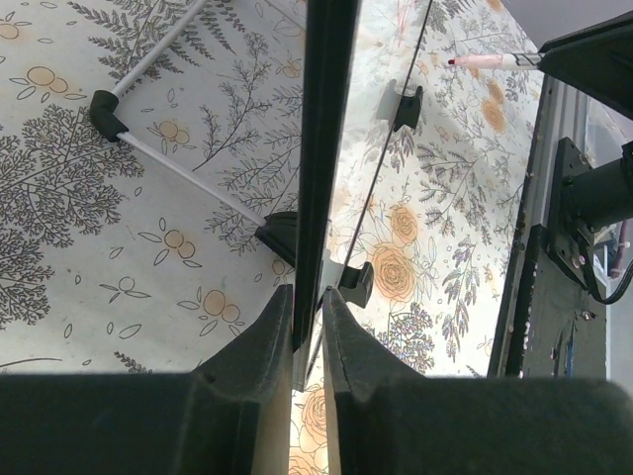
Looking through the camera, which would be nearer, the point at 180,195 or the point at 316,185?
the point at 316,185

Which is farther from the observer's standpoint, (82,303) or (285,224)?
(285,224)

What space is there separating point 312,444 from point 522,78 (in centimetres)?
50.7

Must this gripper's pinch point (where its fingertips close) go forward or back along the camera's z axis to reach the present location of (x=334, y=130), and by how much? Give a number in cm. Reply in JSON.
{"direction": "back", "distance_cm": 8.4}

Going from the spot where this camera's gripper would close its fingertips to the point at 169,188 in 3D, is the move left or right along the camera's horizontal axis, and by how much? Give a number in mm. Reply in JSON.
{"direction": "left", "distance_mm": 72}

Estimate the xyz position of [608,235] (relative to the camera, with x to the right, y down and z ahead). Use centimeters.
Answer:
(35.5, -0.3, 51.1)

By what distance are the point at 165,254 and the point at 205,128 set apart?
7.9 cm

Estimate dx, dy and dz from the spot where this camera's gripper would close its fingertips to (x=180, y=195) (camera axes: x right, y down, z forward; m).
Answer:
(-0.067, -0.042, 0.067)

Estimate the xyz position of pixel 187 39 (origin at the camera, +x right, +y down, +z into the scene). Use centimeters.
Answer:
(-7.6, -11.7, 25.1)

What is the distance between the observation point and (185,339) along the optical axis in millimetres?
194

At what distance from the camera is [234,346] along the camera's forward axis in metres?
0.09

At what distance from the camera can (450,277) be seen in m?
0.32

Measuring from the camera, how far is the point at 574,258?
42.7cm

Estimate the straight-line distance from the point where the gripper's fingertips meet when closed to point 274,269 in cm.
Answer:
8.7

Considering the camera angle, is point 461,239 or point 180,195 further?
point 461,239

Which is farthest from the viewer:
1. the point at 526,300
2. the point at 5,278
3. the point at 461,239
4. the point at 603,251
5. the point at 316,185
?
the point at 603,251

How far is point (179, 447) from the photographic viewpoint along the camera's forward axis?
0.107 ft

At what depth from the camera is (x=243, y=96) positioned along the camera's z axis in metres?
0.26

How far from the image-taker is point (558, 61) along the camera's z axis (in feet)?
0.85

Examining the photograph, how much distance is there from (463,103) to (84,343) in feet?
1.27

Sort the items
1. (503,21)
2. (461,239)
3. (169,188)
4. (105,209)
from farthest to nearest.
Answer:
(503,21), (461,239), (169,188), (105,209)

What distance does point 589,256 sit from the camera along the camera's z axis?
44.6 cm

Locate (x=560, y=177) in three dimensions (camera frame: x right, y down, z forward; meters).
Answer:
(0.273, -0.067, 0.473)

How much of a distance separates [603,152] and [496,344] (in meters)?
0.45

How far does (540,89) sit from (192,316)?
0.55 metres

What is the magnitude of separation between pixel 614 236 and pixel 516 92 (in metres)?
0.22

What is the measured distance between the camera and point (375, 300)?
268mm
